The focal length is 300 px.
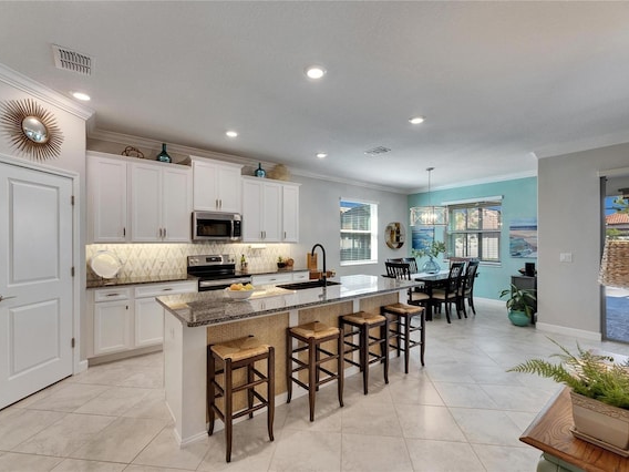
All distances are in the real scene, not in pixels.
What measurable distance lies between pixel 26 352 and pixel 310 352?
2533 millimetres

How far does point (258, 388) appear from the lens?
255cm

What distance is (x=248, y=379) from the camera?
234 centimetres

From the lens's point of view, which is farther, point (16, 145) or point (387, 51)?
point (16, 145)

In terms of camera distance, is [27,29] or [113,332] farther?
[113,332]

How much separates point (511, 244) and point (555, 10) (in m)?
5.33

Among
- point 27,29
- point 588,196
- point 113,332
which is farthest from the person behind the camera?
point 588,196

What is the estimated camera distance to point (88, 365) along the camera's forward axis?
3277 millimetres

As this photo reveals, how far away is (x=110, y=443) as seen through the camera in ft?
6.87

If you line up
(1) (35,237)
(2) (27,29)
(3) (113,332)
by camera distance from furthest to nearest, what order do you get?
(3) (113,332)
(1) (35,237)
(2) (27,29)

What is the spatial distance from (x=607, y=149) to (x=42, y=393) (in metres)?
7.05

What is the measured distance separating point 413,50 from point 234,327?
2441 mm

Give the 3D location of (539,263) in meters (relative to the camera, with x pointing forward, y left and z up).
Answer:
(4.75, -3.49, -0.42)

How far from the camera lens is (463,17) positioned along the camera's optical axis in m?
1.85

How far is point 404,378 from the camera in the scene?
314 cm

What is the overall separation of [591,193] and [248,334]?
16.1 feet

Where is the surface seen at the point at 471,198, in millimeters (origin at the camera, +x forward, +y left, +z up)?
(6892, -3531, 834)

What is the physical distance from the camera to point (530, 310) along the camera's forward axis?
4.89 meters

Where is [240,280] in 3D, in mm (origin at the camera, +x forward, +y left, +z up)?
(4281, 1042, -635)

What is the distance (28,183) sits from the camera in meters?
2.69

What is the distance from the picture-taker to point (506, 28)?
6.39 ft

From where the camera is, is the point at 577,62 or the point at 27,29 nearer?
the point at 27,29

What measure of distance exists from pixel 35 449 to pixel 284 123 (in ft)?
11.4
